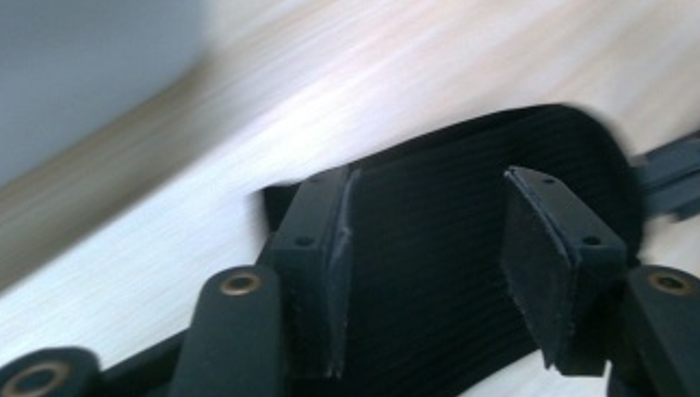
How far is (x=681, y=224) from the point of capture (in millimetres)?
197

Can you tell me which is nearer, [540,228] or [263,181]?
[540,228]

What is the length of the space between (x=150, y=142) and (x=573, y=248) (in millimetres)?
138

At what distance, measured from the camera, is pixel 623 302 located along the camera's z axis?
0.067 meters

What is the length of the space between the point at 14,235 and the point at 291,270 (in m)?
0.116

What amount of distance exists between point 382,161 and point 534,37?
0.103 metres

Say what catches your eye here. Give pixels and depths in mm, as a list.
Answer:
- sock (443, 272): 156 mm

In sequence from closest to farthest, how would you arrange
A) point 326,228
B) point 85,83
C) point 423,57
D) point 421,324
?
point 326,228 < point 85,83 < point 421,324 < point 423,57

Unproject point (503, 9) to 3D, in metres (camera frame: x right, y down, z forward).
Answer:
(0.071, -0.087, 0.209)

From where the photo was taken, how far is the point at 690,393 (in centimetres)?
4.7

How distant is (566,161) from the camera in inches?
6.58

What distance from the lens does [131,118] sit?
162 mm

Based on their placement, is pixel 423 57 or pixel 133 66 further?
pixel 423 57

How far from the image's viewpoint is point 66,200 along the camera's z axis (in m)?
0.151

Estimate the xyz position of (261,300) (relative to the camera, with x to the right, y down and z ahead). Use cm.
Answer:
(-1.2, 1.4, 6.6)

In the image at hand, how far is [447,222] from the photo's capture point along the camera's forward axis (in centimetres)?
16.1

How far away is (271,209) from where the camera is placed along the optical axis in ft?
0.531

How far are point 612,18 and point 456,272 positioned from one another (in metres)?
0.164
